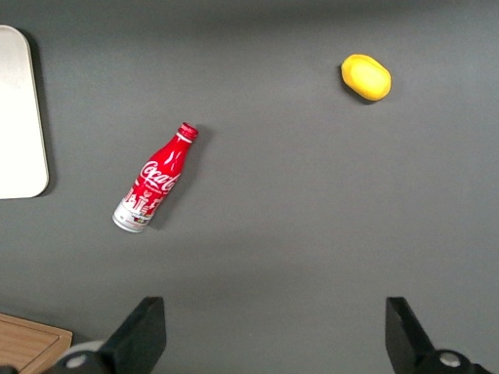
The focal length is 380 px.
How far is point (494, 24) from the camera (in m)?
0.594
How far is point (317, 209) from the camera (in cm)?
63.1
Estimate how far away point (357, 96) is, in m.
0.606
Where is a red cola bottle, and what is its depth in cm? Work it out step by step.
Location: (155, 180)
Endpoints: (123, 228), (191, 126)
Apparent size = √((191 − 123)² + (228 − 126)²) = 123 px
True size ≈ 19.2 cm
Distance = focal length × true size / apparent size = 380 × 19.2 / 123 = 59.3 cm
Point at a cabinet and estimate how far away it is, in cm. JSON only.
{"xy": [17, 345], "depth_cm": 58.8}
